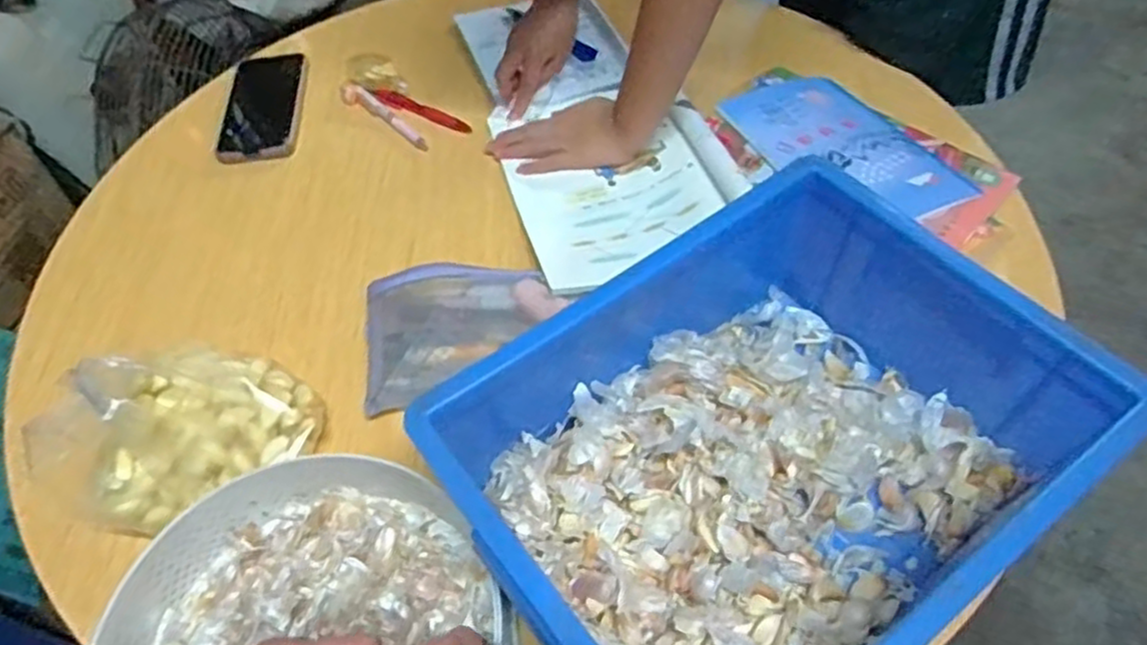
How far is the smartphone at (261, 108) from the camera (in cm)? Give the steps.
Opposite edges: (269, 57), (254, 161)
True span across the view ≈ 11.0 cm
Apparent span = √((269 - 254)² + (161 - 57)²) = 105 px
Focal length ≈ 700 px
Distance = focal length × true span / apparent span = 700 × 11.0 / 105 = 73.3 cm
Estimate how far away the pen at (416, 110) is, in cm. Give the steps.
Opposite edges: (372, 90), (471, 132)
True span across the view ≈ 10.9 cm
Apparent span = √((471 - 372)² + (132 - 90)²) = 108 px
Distance = focal length × true span / apparent span = 700 × 10.9 / 108 = 70.6 cm
